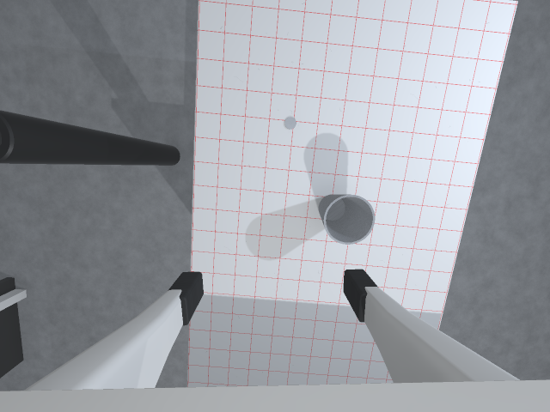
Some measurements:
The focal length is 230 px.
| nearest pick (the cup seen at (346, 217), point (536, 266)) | The cup seen at (346, 217). |
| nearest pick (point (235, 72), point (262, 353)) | Point (235, 72). |
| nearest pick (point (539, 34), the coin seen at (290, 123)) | The coin seen at (290, 123). |
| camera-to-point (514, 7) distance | 35.6 centimeters. |
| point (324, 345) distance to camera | 45.8 centimeters. |
